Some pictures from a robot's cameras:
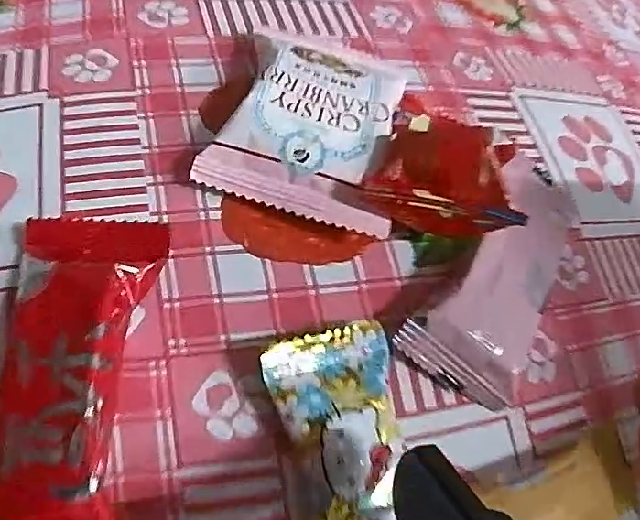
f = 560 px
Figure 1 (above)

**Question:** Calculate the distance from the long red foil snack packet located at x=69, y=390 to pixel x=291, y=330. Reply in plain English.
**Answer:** Somewhere around 2.4 inches.

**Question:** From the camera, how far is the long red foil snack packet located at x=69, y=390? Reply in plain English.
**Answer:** Close to 4.3 inches.

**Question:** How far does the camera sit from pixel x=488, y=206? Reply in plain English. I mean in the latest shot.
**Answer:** Somewhere near 6.0 inches.

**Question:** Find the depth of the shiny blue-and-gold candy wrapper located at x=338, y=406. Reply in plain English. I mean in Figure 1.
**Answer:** I'd estimate 5.2 inches.

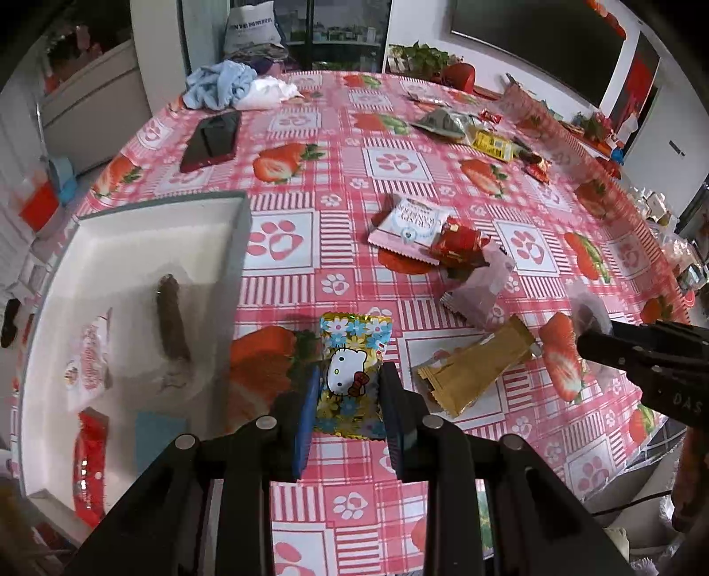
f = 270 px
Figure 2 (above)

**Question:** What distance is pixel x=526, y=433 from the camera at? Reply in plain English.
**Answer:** Depth: 5.9 inches.

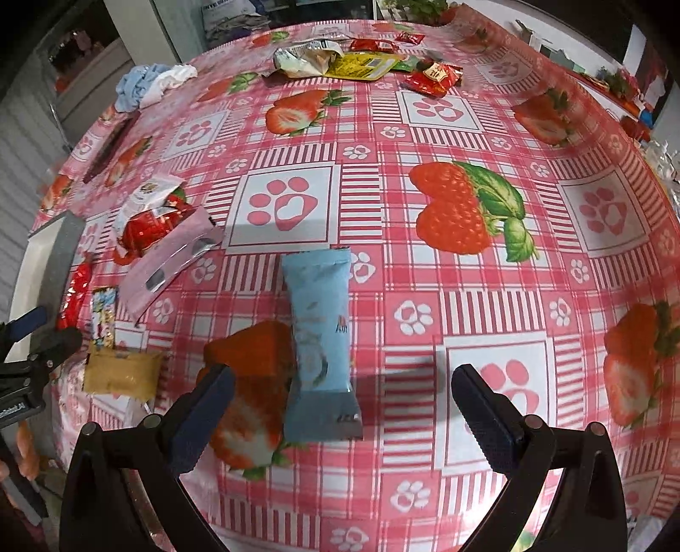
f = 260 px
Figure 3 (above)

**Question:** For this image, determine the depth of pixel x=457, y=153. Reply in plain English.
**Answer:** About 6.6 inches.

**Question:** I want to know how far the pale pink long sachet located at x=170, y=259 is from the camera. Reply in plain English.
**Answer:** Close to 5.6 inches.

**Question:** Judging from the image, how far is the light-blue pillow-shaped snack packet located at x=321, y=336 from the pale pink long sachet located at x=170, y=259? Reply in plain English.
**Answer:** That's roughly 4.5 inches.

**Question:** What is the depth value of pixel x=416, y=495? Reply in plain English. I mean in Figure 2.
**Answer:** Maybe 5.1 inches.

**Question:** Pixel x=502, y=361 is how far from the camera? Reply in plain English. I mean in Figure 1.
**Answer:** Estimated at 5.9 inches.

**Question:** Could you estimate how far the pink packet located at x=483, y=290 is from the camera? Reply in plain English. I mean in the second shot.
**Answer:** About 7.5 inches from the camera.

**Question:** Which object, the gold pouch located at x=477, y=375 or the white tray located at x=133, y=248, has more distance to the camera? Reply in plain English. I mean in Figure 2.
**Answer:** The white tray.

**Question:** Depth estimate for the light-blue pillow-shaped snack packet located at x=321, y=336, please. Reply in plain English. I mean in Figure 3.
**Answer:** Roughly 4.6 inches.

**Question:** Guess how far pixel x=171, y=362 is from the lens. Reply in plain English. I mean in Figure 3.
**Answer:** Looks like 5.2 inches.

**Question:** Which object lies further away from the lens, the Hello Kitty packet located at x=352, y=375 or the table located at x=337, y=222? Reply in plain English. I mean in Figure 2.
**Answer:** The table is the farther one.

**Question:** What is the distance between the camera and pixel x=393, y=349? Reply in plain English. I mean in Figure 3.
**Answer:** Depth: 4.9 inches.

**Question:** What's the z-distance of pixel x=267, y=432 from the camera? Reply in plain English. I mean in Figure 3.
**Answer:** Its depth is about 4.5 inches.

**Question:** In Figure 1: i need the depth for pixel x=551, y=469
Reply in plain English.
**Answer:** 5.4 inches from the camera.

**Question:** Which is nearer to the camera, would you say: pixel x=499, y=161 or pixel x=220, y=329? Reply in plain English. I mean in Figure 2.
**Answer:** That would be pixel x=220, y=329.

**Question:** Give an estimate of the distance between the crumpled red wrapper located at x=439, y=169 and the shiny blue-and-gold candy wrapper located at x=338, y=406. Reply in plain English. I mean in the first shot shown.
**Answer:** roughly 2.7 inches

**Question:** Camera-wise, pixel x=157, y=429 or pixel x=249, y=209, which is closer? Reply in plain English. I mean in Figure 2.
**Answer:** That would be pixel x=157, y=429.

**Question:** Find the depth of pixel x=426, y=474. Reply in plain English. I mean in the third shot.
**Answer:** 4.0 inches, roughly.

